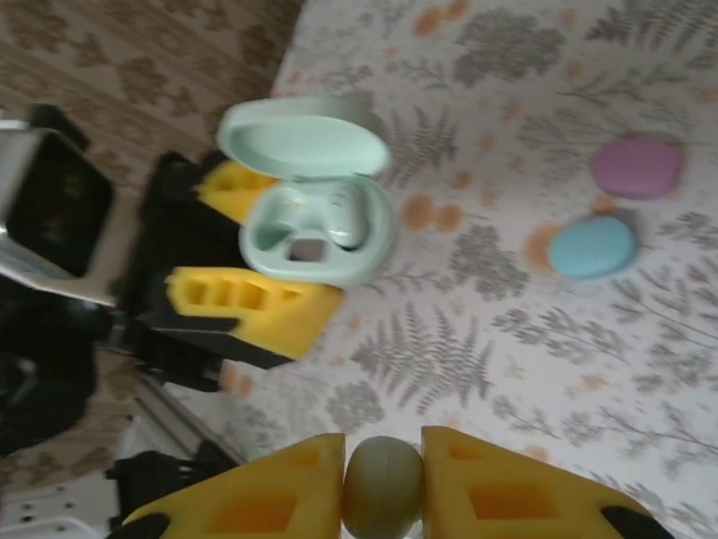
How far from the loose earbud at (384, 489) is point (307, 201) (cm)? 11.9 centimeters.
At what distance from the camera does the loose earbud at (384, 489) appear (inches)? 3.3 inches.
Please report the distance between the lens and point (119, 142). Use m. 0.712 meters.
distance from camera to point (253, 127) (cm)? 16.5 centimeters.
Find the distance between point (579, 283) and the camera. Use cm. 38.0 centimeters.
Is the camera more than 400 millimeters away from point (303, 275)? No.
